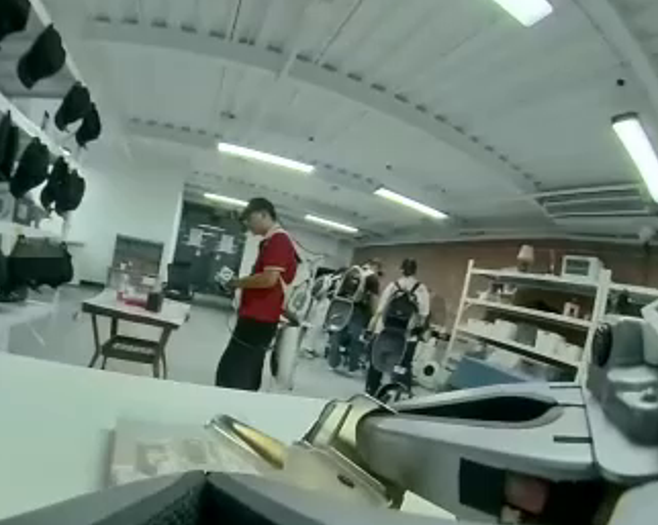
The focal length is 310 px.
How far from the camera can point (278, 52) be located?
8.253 ft

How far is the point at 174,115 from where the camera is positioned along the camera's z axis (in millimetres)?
3613

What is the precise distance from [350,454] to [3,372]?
526 mm

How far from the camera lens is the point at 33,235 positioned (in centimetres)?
95.5

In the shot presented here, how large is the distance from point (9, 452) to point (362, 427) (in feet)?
1.111

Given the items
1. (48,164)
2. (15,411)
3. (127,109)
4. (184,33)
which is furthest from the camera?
(127,109)

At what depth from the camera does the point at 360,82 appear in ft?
9.298

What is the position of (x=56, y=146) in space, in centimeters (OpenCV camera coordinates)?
(-117.0, -61.8, 103.9)

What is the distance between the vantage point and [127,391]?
1.291 ft

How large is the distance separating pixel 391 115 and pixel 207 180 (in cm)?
324.7

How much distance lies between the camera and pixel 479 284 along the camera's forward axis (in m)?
5.051

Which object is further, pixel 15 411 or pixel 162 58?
pixel 162 58

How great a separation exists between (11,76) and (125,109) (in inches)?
111.91

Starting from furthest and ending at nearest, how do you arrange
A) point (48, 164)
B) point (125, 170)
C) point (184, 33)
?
1. point (125, 170)
2. point (184, 33)
3. point (48, 164)

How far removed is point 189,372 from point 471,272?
4241 mm

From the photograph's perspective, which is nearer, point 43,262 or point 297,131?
point 43,262

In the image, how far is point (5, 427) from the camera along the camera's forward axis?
0.181 metres

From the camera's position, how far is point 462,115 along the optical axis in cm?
307.3

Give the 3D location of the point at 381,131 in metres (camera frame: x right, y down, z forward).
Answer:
(0.635, -1.465, 3.661)

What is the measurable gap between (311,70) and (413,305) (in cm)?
238.7

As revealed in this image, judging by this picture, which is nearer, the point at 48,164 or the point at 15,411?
the point at 15,411

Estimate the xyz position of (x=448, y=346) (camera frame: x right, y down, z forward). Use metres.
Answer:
(1.865, 1.199, 4.840)

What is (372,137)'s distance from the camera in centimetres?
383.4
